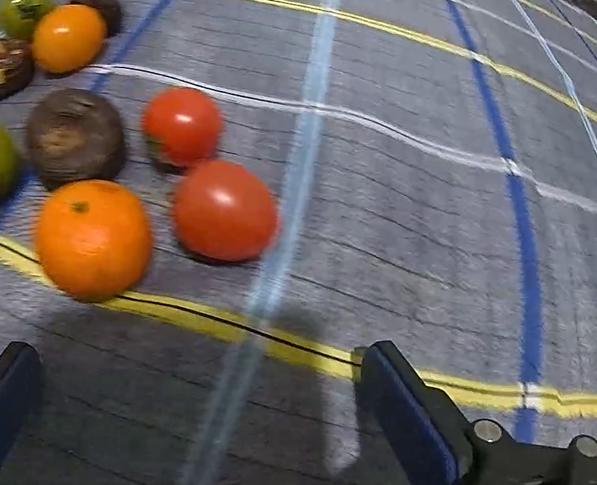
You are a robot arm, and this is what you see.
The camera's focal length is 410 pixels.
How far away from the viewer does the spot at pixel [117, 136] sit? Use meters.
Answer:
Looks like 0.134 m.
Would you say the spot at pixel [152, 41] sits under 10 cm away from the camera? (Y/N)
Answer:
N
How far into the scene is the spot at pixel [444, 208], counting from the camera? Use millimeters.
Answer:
That's 166 mm.
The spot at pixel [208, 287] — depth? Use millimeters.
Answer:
The camera is 129 mm from the spot at pixel [208, 287].
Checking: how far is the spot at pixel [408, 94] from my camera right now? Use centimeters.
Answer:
Roughly 20.4 cm.
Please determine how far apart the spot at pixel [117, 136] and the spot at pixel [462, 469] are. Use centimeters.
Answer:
Estimated: 14.4 cm.
